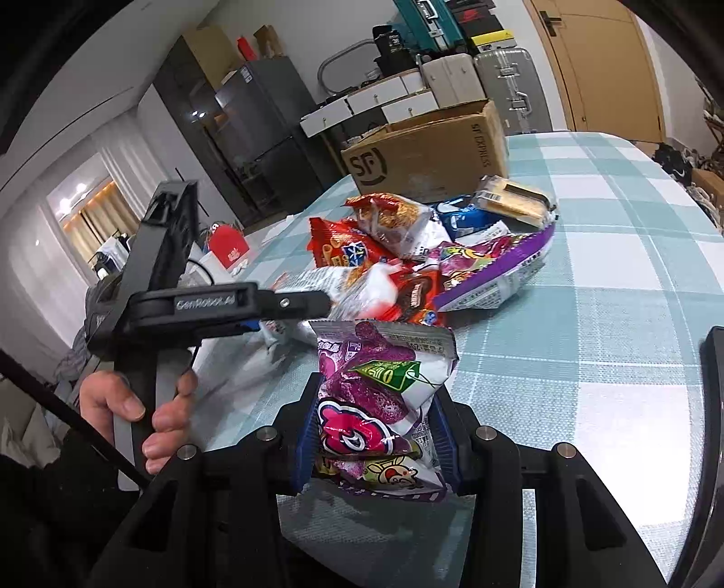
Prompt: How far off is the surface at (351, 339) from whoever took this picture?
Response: about 4.3 inches

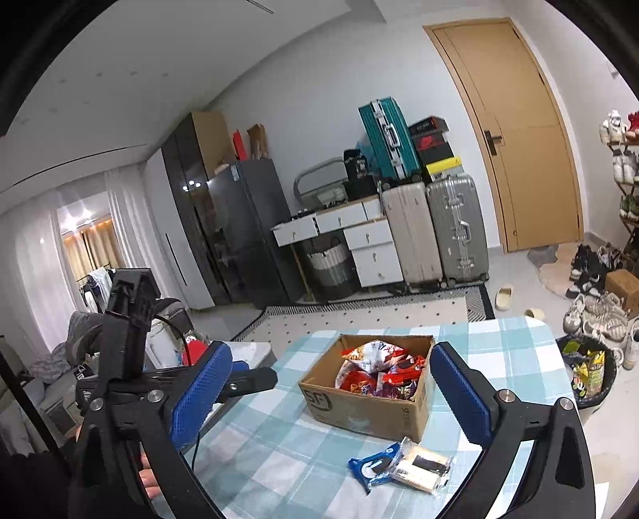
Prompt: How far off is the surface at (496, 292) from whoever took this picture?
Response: about 52.5 inches

